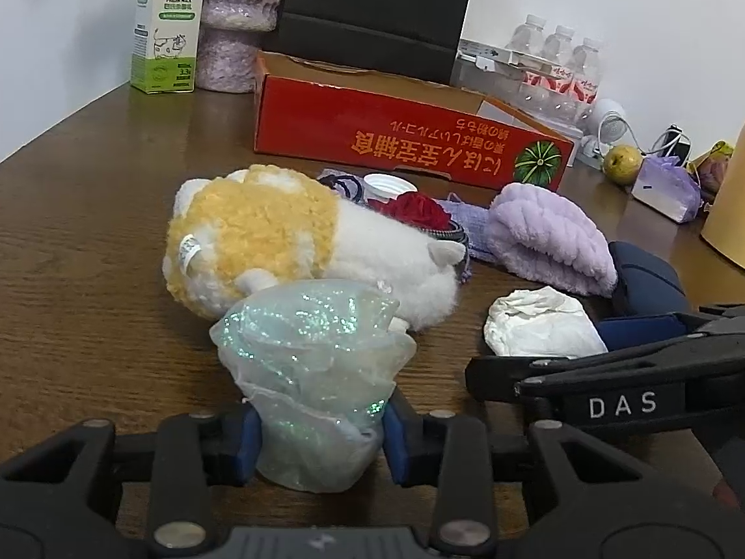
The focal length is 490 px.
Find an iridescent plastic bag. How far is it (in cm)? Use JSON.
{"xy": [313, 352], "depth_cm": 12.3}
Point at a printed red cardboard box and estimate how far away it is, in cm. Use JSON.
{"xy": [317, 111], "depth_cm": 41.0}
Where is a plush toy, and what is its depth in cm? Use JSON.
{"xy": [255, 229], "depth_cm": 18.0}
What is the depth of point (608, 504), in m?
0.059
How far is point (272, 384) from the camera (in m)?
0.122
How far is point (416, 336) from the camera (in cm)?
23.4
